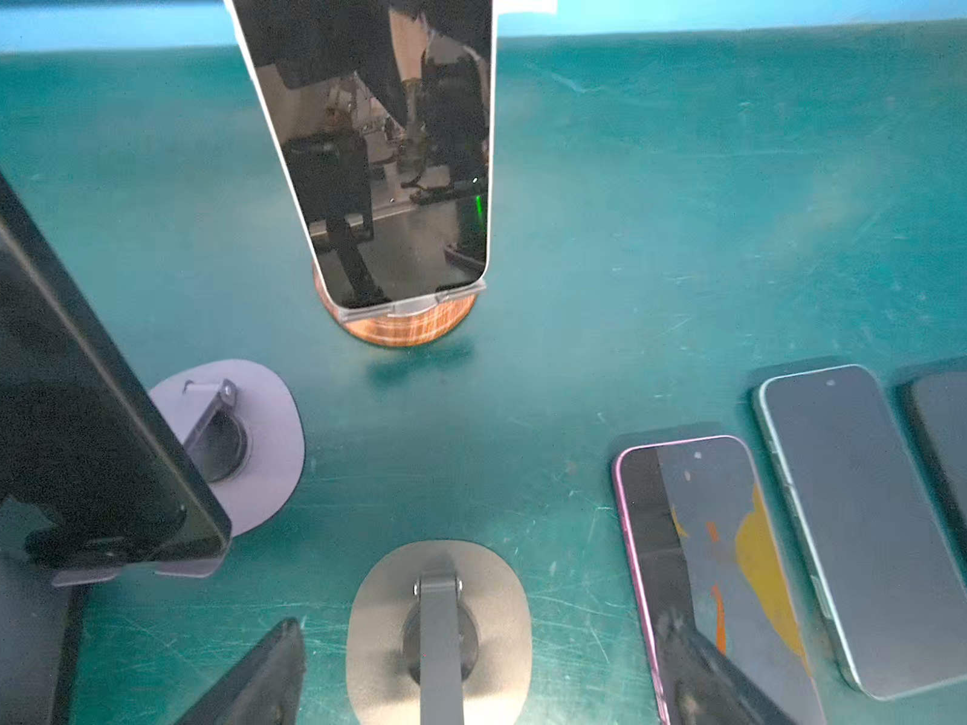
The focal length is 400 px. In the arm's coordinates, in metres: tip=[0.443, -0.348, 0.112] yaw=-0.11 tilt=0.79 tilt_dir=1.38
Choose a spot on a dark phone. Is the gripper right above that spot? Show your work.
Dark phone: pixel (28, 376)
Where the gripper would land: (453, 593)
Gap right in the picture ≈ -0.103 m
Gap up in the picture ≈ 0.054 m
Picture right, in the arm's axes = (cos(yaw), sin(yaw)) = (cos(-0.11), sin(-0.11)) = (0.994, -0.110)
Picture up, in the arm's axes = (-sin(yaw), cos(yaw)) = (0.110, 0.994)
Move = gap right × picture right + gap up × picture up = -0.103 × (0.994, -0.110) + 0.054 × (0.110, 0.994) = (-0.096, 0.065) m
Target = tip + move = (0.443, -0.348) + (-0.096, 0.065) = (0.347, -0.283) m
Distance to move = √((-0.096)² + 0.065²) = 0.116 m
Lined up (within 0.02 m)? 0.116 ≥ 0.02, so no
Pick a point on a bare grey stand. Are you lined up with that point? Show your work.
Bare grey stand: pixel (381, 596)
Where the gripper would land: (453, 593)
Gap right in the picture ≈ -0.032 m
Gap up in the picture ≈ -0.002 m
Picture right, in the arm's axes = (cos(yaw), sin(yaw)) = (cos(-0.11), sin(-0.11)) = (0.994, -0.110)
Picture up, in the arm's axes = (-sin(yaw), cos(yaw)) = (0.110, 0.994)
Move = gap right × picture right + gap up × picture up = -0.032 × (0.994, -0.110) + (-0.002) × (0.110, 0.994) = (-0.032, 0.002) m
Target = tip + move = (0.443, -0.348) + (-0.032, 0.002) = (0.411, -0.346) m
Distance to move = √((-0.032)² + 0.002²) = 0.032 m
Lined up (within 0.02 m)? 0.032 ≥ 0.02, so no
